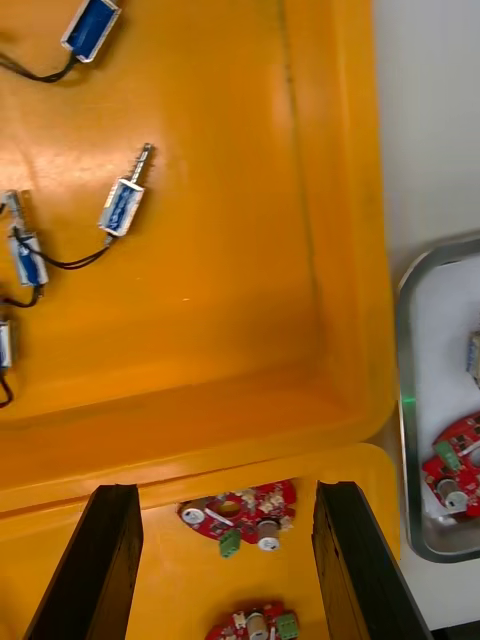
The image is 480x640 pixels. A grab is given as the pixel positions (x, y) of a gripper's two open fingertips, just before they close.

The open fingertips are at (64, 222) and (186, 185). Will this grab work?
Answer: Yes

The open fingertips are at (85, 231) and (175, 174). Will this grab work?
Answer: Yes

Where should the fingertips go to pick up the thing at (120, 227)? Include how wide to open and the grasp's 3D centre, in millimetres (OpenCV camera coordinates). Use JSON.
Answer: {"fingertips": [[101, 173], [162, 203]], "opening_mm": 37, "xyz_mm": [-56, -70, 225]}

